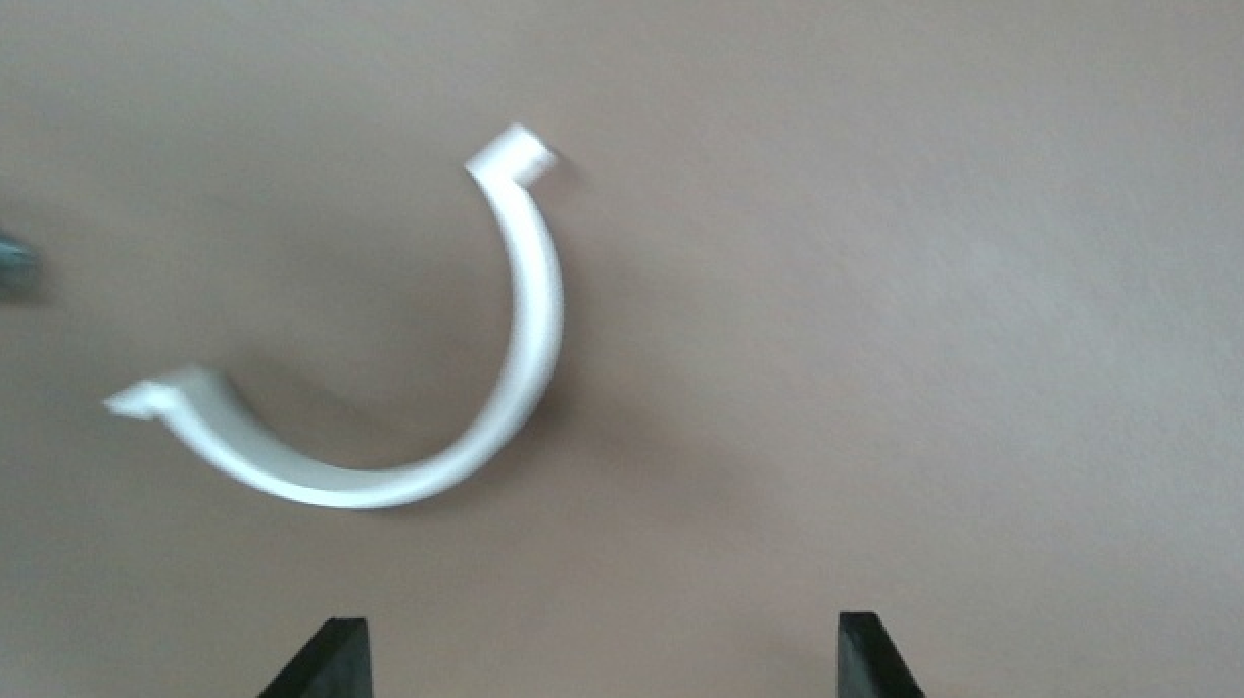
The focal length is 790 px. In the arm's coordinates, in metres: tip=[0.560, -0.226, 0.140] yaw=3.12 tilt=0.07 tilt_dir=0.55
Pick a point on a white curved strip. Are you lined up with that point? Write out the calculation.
White curved strip: pixel (190, 401)
Where the gripper would land: (654, 442)
Offset right in the image ≈ -0.181 m
Offset up in the image ≈ 0.021 m
Image right, in the arm's axes = (cos(yaw), sin(yaw)) = (cos(3.12), sin(3.12)) = (-1.000, 0.022)
Image up, in the arm's axes = (-sin(yaw), cos(yaw)) = (-0.022, -1.000)
Move = offset right * image right + offset up * image up = -0.181 * (-1.000, 0.022) + 0.021 * (-0.022, -1.000) = (0.181, -0.025) m
New position = tip + move = (0.560, -0.226) + (0.181, -0.025) = (0.741, -0.251) m
Distance to move = sqrt(0.181^2 + (-0.025)^2) = 0.183 m
Lined up (within 0.02 m)? 0.183 >= 0.02, so no
